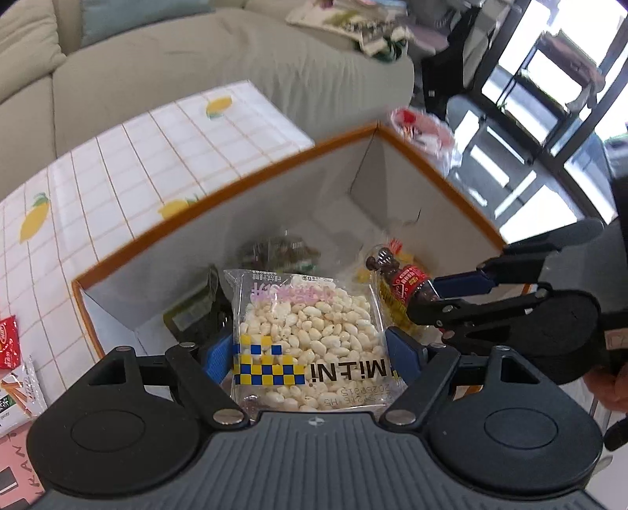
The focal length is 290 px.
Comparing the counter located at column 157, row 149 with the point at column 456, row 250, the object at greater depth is the counter located at column 157, row 149.
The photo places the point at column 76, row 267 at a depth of twenty-four centimetres.
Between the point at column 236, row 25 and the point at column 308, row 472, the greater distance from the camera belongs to the point at column 236, row 25.
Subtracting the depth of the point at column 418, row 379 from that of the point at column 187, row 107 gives thirty-two centimetres.
